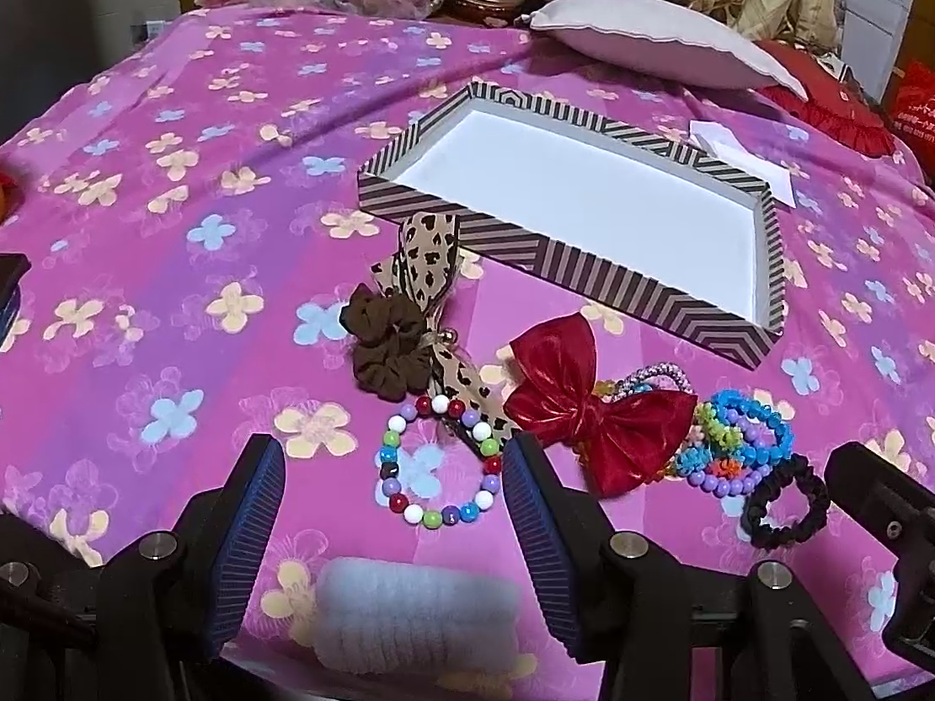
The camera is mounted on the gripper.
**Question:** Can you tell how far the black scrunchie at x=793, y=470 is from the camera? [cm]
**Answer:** 23.4 cm

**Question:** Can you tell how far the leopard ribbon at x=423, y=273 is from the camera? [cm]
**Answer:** 29.1 cm

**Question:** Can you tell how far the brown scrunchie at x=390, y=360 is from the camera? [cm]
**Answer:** 28.2 cm

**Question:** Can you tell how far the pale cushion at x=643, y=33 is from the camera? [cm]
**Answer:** 54.6 cm

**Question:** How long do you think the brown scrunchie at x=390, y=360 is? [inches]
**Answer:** 2.3 in

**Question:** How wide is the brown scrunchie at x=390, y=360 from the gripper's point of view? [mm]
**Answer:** 40 mm

